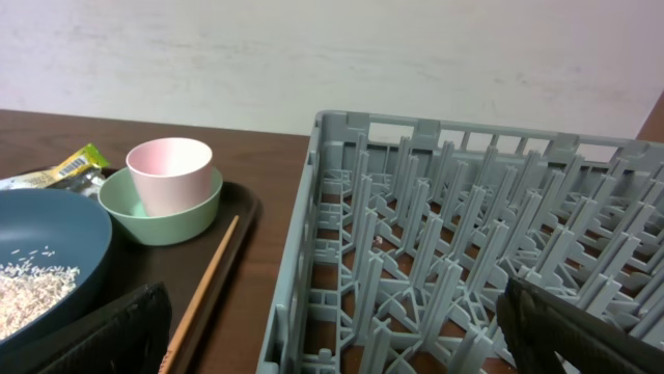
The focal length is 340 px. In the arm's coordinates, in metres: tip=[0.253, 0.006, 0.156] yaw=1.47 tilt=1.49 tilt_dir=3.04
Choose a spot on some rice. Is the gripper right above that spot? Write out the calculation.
Rice: pixel (30, 291)
Spot straight below the gripper: below the picture
Error right in the picture ≈ -0.233 m
Error up in the picture ≈ 0.125 m
Picture right, in the arm's axes = (cos(yaw), sin(yaw)) = (cos(1.47), sin(1.47)) = (0.101, 0.995)
Picture up, in the arm's axes = (-sin(yaw), cos(yaw)) = (-0.995, 0.101)
Move = error right × picture right + error up × picture up = -0.233 × (0.101, 0.995) + 0.125 × (-0.995, 0.101) = (-0.148, -0.219) m
Goal = tip + move = (0.253, 0.006) + (-0.148, -0.219) = (0.105, -0.213) m
Length of the move = √((-0.148)² + (-0.219)²) = 0.264 m
Lined up (within 0.02 m)? 0.264 ≥ 0.02, so no
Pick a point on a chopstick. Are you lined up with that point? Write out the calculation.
Chopstick: pixel (202, 286)
Spot straight below the gripper: below the picture
Error right in the picture ≈ -0.102 m
Error up in the picture ≈ 0.145 m
Picture right, in the arm's axes = (cos(yaw), sin(yaw)) = (cos(1.47), sin(1.47)) = (0.101, 0.995)
Picture up, in the arm's axes = (-sin(yaw), cos(yaw)) = (-0.995, 0.101)
Move = error right × picture right + error up × picture up = -0.102 × (0.101, 0.995) + 0.145 × (-0.995, 0.101) = (-0.155, -0.087) m
Goal = tip + move = (0.253, 0.006) + (-0.155, -0.087) = (0.098, -0.081) m
Length of the move = √((-0.155)² + (-0.087)²) = 0.178 m
Lined up (within 0.02 m)? 0.178 ≥ 0.02, so no
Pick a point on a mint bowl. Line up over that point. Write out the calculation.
Mint bowl: pixel (159, 221)
Spot straight below the gripper: below the picture
Error right in the picture ≈ -0.152 m
Error up in the picture ≈ 0.188 m
Picture right, in the arm's axes = (cos(yaw), sin(yaw)) = (cos(1.47), sin(1.47)) = (0.101, 0.995)
Picture up, in the arm's axes = (-sin(yaw), cos(yaw)) = (-0.995, 0.101)
Move = error right × picture right + error up × picture up = -0.152 × (0.101, 0.995) + 0.188 × (-0.995, 0.101) = (-0.202, -0.132) m
Goal = tip + move = (0.253, 0.006) + (-0.202, -0.132) = (0.051, -0.126) m
Length of the move = √((-0.202)² + (-0.132)²) = 0.241 m
Lined up to begin with (within 0.02 m)? 0.241 ≥ 0.02, so no
